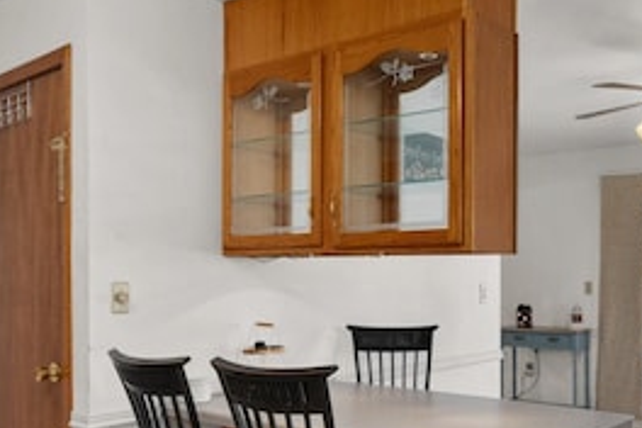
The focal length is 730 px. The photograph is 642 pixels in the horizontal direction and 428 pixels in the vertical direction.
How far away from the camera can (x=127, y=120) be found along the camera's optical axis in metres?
2.87

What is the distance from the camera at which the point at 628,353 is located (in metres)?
6.05

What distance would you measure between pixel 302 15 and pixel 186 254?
3.40 ft

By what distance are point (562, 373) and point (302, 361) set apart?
13.4ft

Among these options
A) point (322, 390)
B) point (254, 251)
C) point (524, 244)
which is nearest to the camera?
point (322, 390)

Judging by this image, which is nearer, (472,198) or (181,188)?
(472,198)

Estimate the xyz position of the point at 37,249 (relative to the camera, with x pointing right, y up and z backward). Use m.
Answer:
(-1.10, -0.15, -3.01)

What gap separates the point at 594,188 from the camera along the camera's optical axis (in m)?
6.48

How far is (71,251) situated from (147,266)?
0.88 feet

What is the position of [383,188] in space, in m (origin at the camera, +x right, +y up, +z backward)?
(0.23, 0.08, -2.62)

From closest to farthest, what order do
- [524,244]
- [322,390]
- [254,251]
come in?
1. [322,390]
2. [254,251]
3. [524,244]

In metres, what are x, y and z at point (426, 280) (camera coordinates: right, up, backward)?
(0.64, -0.41, -4.28)

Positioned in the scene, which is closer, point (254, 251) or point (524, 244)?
point (254, 251)

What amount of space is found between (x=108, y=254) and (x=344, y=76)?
1.08 m

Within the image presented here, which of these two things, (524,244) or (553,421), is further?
(524,244)

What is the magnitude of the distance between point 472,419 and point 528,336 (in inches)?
172

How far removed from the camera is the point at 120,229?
2.80 m

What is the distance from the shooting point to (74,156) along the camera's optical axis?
2.80 meters

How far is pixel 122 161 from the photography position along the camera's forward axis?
284 centimetres

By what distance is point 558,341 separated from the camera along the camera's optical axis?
20.6 ft

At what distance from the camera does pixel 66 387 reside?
2.80m

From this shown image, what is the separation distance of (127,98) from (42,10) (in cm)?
54

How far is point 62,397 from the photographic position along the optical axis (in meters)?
2.82
